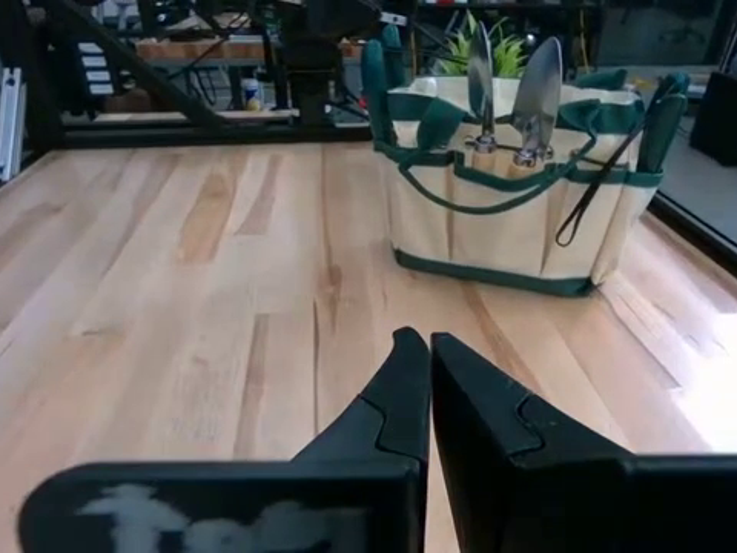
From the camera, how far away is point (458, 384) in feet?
0.26

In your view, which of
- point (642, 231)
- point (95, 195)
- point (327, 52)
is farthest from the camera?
point (327, 52)

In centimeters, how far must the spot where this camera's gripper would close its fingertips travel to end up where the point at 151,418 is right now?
24.3

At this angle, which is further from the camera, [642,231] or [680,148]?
[680,148]

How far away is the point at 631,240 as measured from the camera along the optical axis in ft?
1.54

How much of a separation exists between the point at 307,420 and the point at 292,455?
0.083 feet

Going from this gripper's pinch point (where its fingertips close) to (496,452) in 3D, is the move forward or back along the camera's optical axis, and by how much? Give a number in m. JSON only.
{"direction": "back", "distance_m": 0.048}

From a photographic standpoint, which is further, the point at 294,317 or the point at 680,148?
the point at 680,148

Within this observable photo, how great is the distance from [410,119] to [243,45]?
1411 mm

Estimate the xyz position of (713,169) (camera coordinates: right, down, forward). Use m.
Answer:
(2.109, -0.653, 2.931)

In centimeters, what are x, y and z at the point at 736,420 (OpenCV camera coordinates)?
(21.8, 8.5, 28.4)

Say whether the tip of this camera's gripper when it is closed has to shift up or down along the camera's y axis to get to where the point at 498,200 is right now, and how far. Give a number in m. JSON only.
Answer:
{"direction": "up", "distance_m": 0.073}

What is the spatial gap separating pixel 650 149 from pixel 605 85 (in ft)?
0.34

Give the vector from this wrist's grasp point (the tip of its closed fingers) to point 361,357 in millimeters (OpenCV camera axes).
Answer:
(-20, 36, 228)

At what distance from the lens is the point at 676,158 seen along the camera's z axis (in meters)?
3.08

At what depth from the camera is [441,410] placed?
89 mm

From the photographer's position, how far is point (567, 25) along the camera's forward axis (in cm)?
440.2

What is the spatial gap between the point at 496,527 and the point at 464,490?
1.6cm

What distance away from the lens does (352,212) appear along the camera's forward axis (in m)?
0.53

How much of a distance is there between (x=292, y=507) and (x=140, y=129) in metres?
0.79

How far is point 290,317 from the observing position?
1.234ft

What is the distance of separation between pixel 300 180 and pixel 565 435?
0.57m

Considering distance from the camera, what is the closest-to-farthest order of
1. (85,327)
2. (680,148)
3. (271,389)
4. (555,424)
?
(555,424), (271,389), (85,327), (680,148)

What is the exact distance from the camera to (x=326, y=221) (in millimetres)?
509

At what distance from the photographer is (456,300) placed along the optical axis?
39.0 cm

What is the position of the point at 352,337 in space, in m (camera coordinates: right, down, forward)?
(-0.011, 0.043, 0.354)

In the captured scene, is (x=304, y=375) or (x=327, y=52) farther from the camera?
(x=327, y=52)
